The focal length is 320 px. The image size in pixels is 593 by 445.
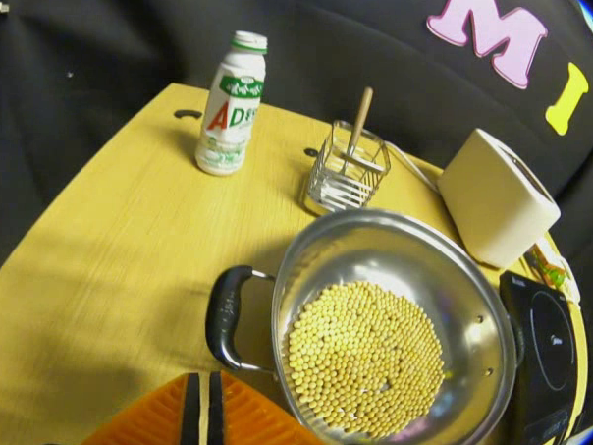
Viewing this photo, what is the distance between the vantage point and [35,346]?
0.15m

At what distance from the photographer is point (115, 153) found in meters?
0.34

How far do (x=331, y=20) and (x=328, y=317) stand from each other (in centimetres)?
64.4

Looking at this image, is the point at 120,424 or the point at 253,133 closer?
the point at 120,424

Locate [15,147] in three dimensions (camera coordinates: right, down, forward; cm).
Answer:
(-55.2, -18.8, 43.9)

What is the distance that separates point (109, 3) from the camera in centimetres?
41.2

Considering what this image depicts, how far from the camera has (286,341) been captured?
0.25 meters

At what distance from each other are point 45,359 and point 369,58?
79.3cm

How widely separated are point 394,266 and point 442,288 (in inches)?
2.75

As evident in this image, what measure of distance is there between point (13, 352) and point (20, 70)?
24.63 inches

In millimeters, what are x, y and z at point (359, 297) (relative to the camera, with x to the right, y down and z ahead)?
(68, 85, 316)

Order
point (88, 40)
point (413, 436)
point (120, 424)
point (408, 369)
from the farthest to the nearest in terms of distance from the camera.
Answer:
point (88, 40)
point (408, 369)
point (413, 436)
point (120, 424)

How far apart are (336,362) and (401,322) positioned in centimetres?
9.9

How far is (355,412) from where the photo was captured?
22.0 centimetres

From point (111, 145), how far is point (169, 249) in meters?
0.20

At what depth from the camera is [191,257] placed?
0.28 meters

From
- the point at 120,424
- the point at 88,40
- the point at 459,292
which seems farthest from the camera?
the point at 88,40

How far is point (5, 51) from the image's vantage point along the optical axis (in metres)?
0.33

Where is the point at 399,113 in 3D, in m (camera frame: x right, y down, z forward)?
(0.273, -0.303, 0.728)

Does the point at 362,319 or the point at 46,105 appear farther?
the point at 46,105

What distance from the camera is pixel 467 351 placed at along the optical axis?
11.61 inches

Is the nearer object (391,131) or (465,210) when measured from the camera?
(465,210)

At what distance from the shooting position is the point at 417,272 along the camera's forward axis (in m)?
0.34
